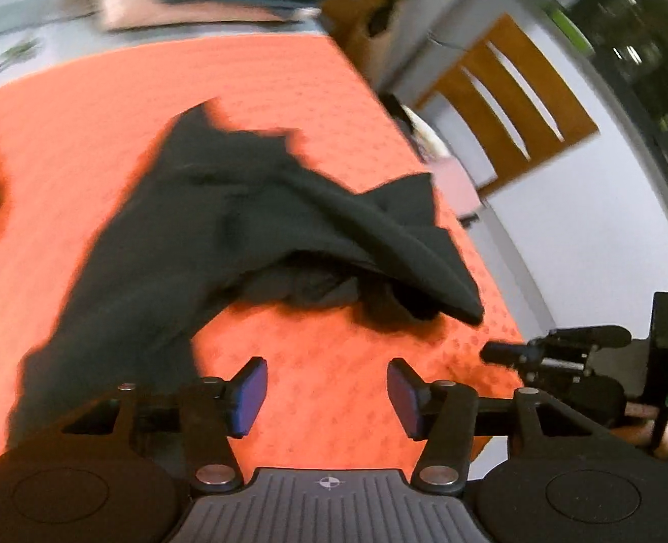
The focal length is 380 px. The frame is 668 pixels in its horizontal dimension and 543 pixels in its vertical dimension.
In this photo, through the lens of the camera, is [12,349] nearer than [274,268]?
Yes

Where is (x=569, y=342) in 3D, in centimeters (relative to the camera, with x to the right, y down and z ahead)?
(22.0, 6.6, 30.3)

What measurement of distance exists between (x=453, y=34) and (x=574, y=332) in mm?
1127

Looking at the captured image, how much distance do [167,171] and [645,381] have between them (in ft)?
1.388

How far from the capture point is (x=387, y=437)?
319 millimetres

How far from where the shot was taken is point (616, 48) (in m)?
1.034

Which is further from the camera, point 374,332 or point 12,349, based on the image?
point 374,332

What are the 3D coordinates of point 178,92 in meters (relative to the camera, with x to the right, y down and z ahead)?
(-0.169, -0.196, 0.359)

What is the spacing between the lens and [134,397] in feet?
0.282

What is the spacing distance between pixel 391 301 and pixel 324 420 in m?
0.124

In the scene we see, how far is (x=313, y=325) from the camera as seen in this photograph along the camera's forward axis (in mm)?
330

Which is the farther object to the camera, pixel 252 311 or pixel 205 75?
pixel 205 75

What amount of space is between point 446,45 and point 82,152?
1.186 m

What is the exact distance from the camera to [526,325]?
168.5 centimetres

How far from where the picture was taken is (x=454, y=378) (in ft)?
1.238

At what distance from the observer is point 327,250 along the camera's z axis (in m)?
0.331

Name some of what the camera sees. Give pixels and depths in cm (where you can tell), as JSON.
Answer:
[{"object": "dark grey garment", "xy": [213, 224]}, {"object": "orange tablecloth", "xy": [325, 407], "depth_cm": 30.5}]

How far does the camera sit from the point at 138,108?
0.329 metres
